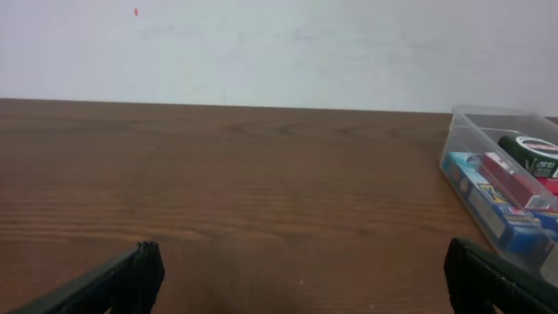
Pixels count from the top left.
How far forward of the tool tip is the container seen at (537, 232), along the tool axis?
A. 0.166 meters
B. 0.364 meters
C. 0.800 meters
A. 0.166 meters
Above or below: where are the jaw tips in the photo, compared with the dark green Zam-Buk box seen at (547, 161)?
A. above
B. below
B. below
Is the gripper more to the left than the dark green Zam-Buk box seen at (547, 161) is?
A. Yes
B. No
A. Yes
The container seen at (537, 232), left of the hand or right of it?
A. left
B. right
B. right
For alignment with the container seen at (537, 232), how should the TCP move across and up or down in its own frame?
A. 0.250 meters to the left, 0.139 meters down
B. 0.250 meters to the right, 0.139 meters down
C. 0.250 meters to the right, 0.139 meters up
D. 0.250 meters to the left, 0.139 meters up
B. 0.250 meters to the right, 0.139 meters down
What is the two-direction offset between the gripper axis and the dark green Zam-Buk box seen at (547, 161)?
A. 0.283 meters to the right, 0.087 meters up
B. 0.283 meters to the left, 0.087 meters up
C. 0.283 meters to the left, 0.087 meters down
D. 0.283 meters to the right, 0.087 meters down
D. 0.283 meters to the right, 0.087 meters down
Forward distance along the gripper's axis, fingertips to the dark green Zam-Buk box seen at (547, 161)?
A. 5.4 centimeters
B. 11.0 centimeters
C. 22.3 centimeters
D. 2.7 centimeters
C. 22.3 centimeters
